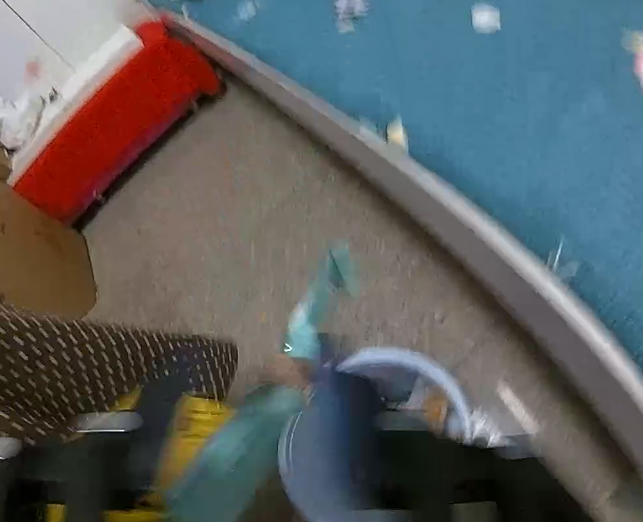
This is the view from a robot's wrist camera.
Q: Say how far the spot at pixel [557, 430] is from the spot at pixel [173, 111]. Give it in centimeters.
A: 142.7 centimetres
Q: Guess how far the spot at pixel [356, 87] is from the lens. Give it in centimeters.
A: 48.7 centimetres
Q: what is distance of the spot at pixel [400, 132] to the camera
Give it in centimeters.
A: 43.0 centimetres
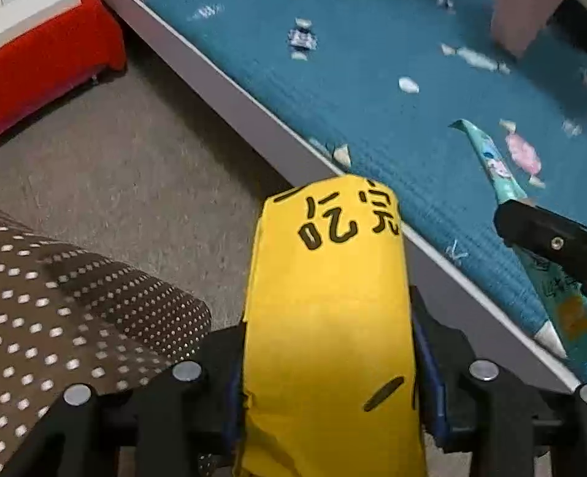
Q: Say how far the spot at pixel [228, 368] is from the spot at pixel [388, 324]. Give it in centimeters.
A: 4.0 centimetres
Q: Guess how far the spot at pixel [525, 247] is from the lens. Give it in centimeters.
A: 13.6 centimetres
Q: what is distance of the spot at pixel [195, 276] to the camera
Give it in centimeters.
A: 91.2 centimetres
